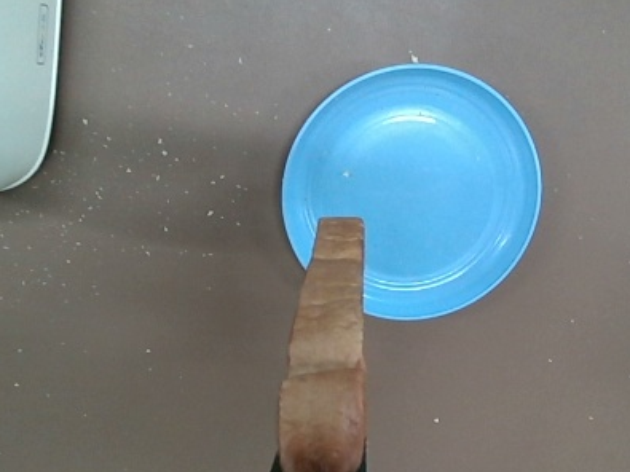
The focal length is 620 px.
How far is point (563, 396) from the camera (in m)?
0.565
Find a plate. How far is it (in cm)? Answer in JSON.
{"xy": [417, 150], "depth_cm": 47.7}
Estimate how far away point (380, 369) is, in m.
0.534
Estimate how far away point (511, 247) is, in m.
0.495
